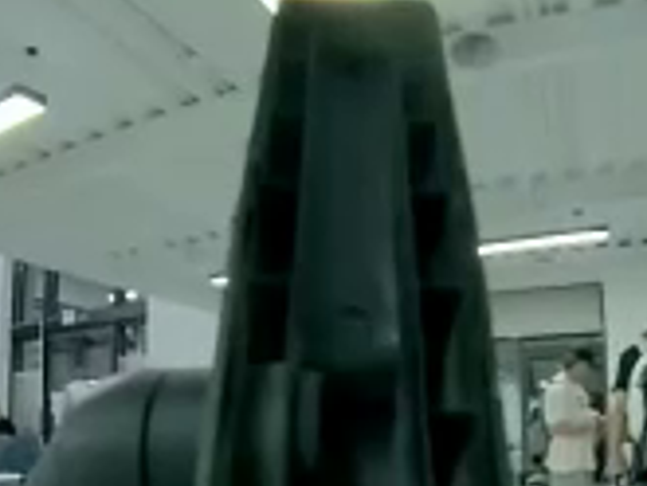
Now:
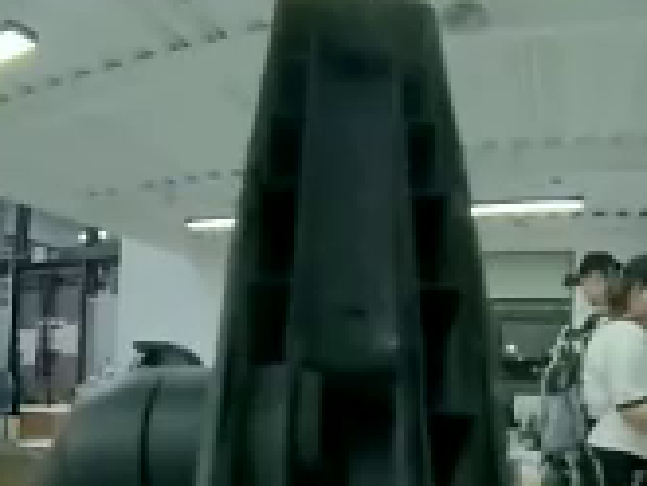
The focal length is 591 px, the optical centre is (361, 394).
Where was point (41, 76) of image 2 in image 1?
[54, 140]
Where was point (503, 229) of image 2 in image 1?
[526, 265]
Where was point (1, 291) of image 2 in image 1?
[32, 355]
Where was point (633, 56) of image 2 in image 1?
out of view
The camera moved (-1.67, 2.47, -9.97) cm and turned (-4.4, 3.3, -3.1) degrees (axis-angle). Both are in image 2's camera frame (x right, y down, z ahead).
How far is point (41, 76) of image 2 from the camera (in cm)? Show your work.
Same point in image 1: (54, 140)
Lens distortion: too large to triangulate
Depth by eye ≈ 311.8 cm
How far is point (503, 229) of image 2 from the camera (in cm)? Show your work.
Same point in image 1: (526, 265)
Lens distortion: small
Corrected for the turn = (526, 265) rotated by (4.4, -3.3, 3.1) degrees = (501, 227)
Parallax in x = 501 - 503 = -2 px, too small to triangulate
Depth by eye ≈ 481.1 cm
